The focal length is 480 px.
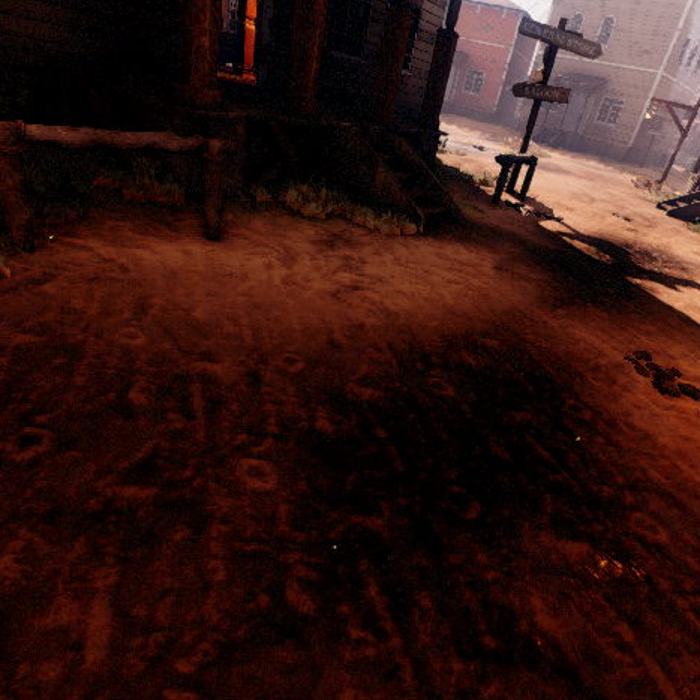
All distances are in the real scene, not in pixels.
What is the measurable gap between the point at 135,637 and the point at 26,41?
7473mm

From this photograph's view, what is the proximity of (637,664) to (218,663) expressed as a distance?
1521 millimetres

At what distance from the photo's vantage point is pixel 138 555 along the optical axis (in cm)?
189

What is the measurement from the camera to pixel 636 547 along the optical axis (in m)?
2.23

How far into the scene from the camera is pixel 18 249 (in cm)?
378

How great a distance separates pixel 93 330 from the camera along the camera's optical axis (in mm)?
3124

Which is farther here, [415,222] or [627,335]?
[415,222]

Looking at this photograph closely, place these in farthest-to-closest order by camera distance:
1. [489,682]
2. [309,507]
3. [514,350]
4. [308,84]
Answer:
[308,84], [514,350], [309,507], [489,682]

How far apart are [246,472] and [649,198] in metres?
17.2

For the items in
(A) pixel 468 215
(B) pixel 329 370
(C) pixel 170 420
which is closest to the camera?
(C) pixel 170 420

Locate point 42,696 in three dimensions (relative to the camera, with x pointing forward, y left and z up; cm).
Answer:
(149, 87, -99)

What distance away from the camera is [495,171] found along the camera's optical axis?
526 inches

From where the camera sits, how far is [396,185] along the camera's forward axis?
6528 mm

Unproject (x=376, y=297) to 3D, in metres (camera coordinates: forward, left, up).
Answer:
(4.25, -0.25, 0.48)

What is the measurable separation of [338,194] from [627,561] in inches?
216

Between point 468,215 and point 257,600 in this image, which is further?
point 468,215

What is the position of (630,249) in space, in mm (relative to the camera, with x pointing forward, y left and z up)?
(7917, -4908, 1767)

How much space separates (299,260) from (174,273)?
3.77 feet

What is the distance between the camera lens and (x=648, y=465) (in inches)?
110

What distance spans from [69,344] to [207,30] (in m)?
3.90

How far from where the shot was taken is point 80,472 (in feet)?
7.17

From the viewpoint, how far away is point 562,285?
552 centimetres
